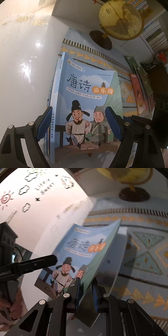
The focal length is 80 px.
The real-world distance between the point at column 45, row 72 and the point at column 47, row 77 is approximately 1.4 centimetres.
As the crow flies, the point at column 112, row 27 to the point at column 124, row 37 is 7.2 centimetres.
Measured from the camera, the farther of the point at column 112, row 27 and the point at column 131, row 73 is the point at column 131, row 73.
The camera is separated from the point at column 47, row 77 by 17.4 centimetres.
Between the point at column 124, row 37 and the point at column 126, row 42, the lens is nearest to the point at column 124, row 37.
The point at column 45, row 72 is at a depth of 17.5 centimetres.
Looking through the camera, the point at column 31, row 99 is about 13.9 centimetres away.
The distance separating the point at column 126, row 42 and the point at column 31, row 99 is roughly 62.1 centimetres.
